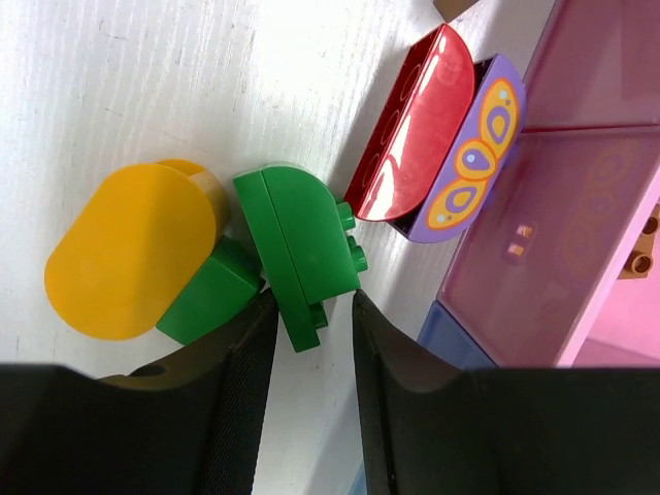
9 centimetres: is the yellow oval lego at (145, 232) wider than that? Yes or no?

No.

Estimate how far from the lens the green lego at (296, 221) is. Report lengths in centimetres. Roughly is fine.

Approximately 13 centimetres.

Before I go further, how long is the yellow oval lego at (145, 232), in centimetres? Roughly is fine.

Approximately 7 centimetres.

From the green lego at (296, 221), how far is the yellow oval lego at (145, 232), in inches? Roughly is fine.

Approximately 2 inches.

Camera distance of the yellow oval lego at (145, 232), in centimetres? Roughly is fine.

Approximately 12 centimetres.

